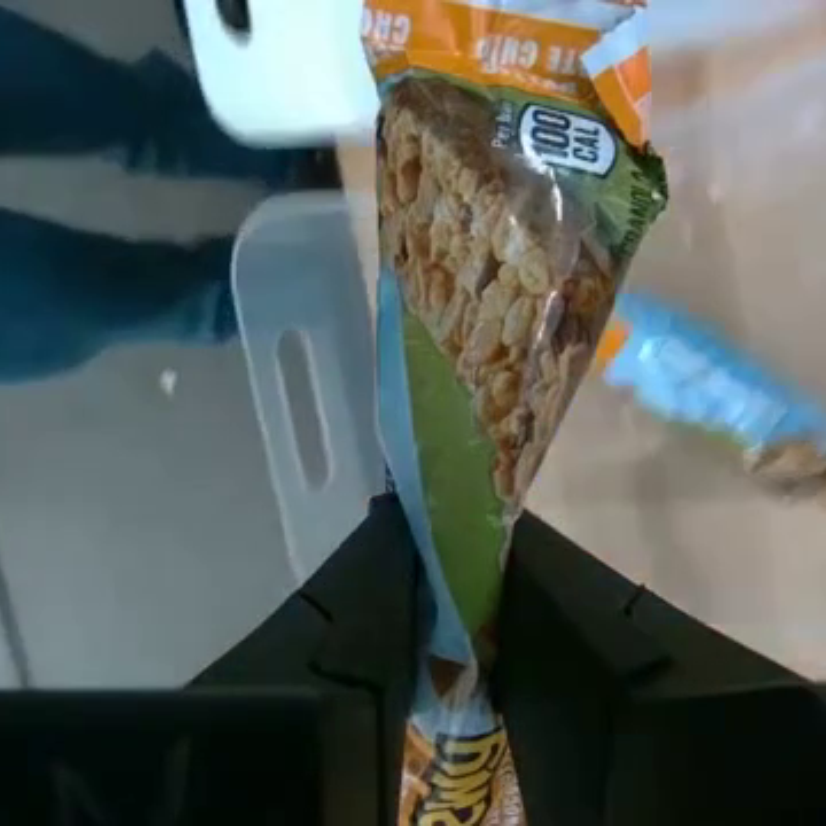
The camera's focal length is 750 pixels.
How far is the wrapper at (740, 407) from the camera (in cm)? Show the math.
True span ~ 2.6 cm
Edge pixels: (723, 434), (767, 366)
Span in the image = sqrt((767 - 723)**2 + (434 - 366)**2) = 81 px
Distance from the camera = focal length * true span / span in the image = 750 * 2.6 / 81 = 24.1 cm
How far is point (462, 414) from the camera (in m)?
0.084
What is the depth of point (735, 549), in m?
0.272
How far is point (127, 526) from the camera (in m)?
1.376
